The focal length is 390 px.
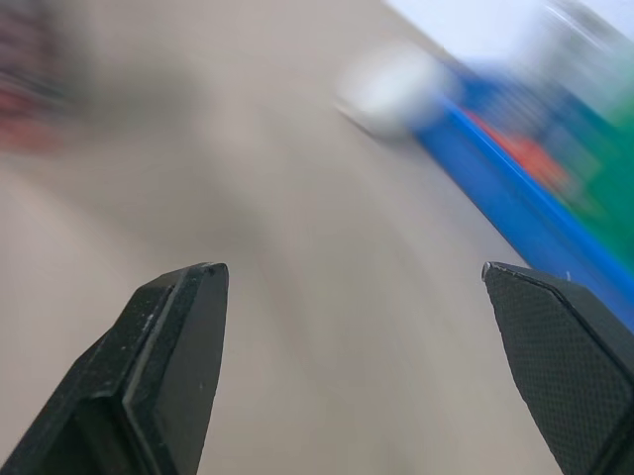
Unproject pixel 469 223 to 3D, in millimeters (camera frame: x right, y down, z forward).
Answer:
(145, -15, 377)

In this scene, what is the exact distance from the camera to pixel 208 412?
3.03 inches

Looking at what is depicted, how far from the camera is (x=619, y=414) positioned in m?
0.06

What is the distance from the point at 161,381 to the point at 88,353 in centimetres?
1.3

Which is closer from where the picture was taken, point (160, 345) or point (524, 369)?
point (160, 345)

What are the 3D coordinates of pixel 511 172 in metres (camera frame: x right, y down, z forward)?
(0.183, -0.063, 0.368)

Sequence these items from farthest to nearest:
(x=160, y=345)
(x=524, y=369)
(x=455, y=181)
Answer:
(x=455, y=181), (x=524, y=369), (x=160, y=345)

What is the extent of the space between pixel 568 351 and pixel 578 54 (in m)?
0.51

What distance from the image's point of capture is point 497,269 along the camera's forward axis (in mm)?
96

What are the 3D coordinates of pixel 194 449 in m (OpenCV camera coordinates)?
(-0.022, 0.038, 0.069)

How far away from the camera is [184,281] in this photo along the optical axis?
0.251ft

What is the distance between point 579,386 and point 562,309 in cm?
1.3

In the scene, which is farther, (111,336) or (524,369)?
(524,369)

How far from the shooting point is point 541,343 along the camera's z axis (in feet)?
0.25

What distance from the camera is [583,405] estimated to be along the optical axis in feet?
0.21

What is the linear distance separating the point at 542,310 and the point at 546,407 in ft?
0.06

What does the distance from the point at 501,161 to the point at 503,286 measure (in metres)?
0.32

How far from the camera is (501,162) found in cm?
37.2

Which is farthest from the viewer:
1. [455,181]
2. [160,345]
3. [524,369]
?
[455,181]

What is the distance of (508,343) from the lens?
0.09 metres

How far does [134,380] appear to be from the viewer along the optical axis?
0.06 metres

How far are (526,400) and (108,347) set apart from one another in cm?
8.3
